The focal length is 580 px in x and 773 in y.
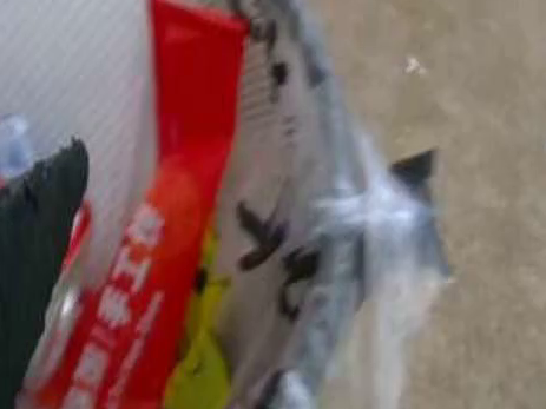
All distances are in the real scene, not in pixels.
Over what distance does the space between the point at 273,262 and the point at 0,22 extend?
0.13 metres

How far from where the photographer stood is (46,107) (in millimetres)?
235

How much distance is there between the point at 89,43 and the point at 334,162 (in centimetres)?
11.4

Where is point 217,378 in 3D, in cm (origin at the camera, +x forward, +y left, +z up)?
(24.1, 2.3, -5.3)

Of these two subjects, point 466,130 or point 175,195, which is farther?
point 466,130

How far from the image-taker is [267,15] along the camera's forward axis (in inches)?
8.47

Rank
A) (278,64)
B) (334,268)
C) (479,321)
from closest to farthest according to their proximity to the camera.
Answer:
(334,268) → (278,64) → (479,321)

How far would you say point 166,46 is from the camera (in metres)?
0.24

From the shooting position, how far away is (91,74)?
23.7cm

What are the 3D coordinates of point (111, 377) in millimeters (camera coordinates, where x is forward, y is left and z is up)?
(253, 70, -56)

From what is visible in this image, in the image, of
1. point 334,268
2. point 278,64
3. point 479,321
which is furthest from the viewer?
point 479,321

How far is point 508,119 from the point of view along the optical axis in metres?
0.83

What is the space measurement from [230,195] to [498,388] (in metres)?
0.44

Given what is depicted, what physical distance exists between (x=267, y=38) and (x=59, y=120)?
92 millimetres

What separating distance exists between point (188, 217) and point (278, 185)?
57 mm

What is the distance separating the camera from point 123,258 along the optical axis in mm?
252

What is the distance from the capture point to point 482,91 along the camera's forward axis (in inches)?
33.87

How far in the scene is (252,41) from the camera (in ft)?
0.73

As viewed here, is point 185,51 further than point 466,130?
No

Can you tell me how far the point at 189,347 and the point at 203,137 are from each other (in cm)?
6.8

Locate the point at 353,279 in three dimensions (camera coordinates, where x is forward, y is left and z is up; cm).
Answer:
(17.1, -2.4, -1.6)

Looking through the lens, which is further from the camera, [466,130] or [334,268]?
[466,130]

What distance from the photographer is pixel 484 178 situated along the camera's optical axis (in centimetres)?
74.9
